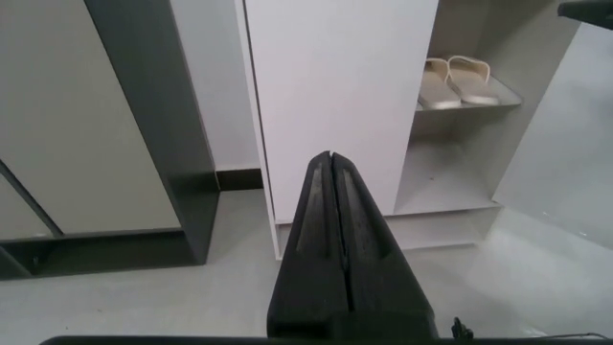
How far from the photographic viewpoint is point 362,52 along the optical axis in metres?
0.423

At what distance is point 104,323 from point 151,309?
0.088 m

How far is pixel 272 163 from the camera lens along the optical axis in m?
0.534

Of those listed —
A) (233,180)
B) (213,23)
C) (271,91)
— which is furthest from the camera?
(233,180)

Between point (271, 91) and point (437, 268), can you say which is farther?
point (437, 268)

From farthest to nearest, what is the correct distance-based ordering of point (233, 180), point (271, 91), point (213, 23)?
1. point (233, 180)
2. point (213, 23)
3. point (271, 91)

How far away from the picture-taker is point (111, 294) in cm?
65.7

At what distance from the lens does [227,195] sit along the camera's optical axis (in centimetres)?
88.2

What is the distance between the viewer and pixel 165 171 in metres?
0.541

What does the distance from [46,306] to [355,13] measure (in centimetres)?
80.3

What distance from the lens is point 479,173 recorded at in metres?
0.682

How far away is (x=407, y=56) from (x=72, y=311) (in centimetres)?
78.5

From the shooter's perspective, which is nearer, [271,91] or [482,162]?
[271,91]

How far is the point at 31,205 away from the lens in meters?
0.544

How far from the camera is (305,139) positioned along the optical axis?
1.657ft

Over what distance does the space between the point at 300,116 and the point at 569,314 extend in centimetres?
66.4

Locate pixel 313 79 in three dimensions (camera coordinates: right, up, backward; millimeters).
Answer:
(11, 139, -442)

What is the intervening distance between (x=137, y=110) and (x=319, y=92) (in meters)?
0.272

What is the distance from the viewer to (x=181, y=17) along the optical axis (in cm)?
61.2

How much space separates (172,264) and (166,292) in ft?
0.196

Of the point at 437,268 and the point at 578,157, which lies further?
the point at 437,268

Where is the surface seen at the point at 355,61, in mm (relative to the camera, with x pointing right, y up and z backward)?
(68, 159, -430)

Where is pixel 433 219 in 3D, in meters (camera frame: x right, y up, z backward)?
(0.307, -0.103, -0.754)
